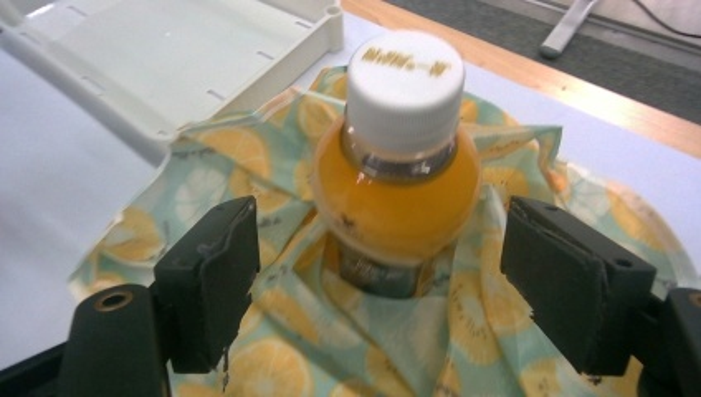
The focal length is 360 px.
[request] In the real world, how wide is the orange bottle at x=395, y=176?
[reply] Approximately 2.1 inches.
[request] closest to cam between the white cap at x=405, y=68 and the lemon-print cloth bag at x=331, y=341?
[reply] The white cap.
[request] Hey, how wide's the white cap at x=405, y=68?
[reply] Approximately 1.1 inches.
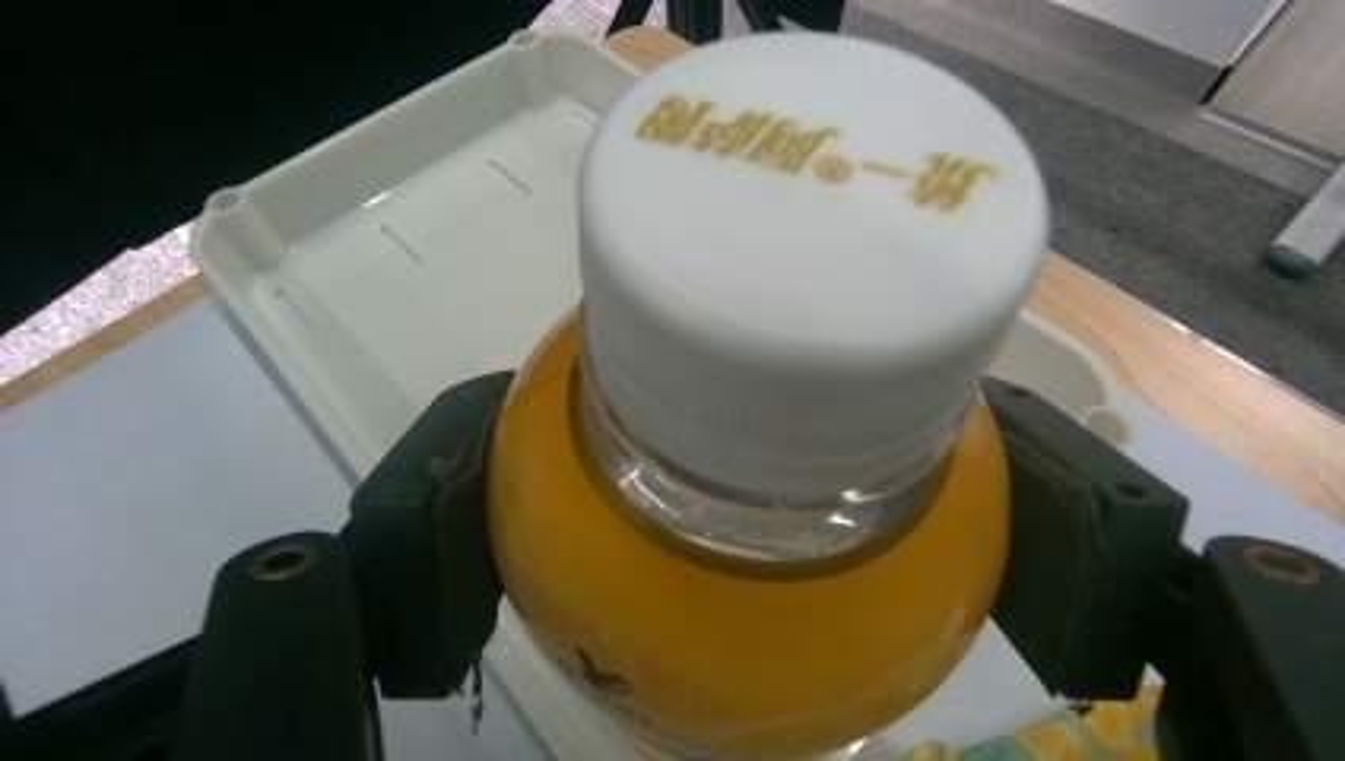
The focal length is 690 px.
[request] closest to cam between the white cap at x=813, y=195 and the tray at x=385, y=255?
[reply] The white cap.
